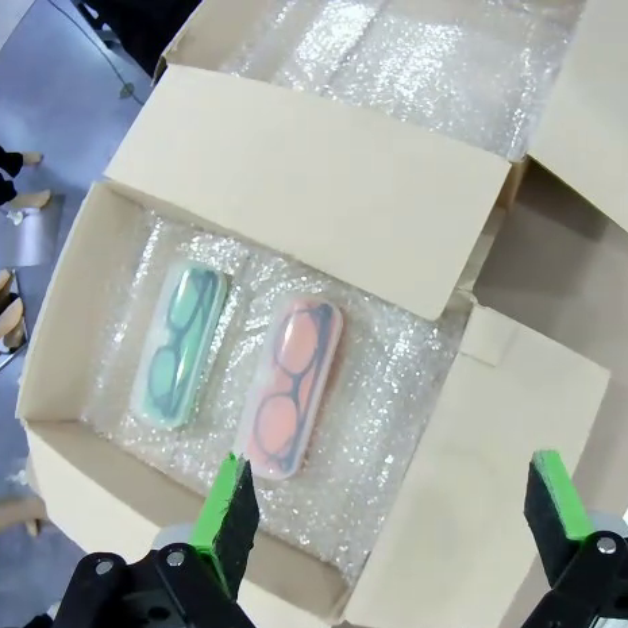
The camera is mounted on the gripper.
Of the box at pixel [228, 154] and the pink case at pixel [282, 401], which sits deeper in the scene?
The pink case.
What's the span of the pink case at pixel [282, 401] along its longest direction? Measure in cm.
17.2 cm.
